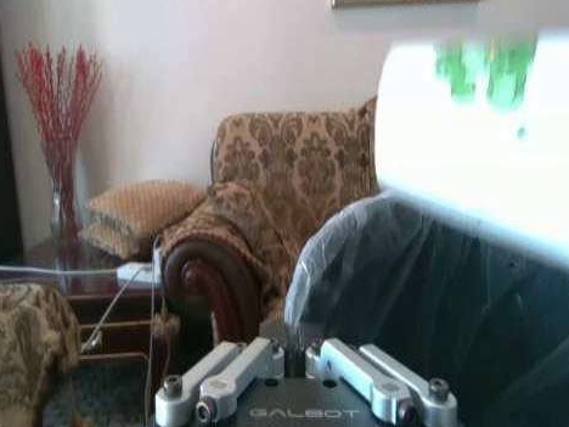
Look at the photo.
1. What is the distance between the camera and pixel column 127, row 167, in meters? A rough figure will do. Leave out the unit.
2.17
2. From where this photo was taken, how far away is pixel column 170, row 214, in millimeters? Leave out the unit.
1724
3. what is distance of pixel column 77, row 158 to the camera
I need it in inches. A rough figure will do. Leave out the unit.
85
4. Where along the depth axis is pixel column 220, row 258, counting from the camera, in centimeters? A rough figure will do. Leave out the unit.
132
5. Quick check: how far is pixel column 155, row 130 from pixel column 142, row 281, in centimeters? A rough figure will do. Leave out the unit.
91
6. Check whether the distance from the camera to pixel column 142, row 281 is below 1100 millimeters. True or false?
false
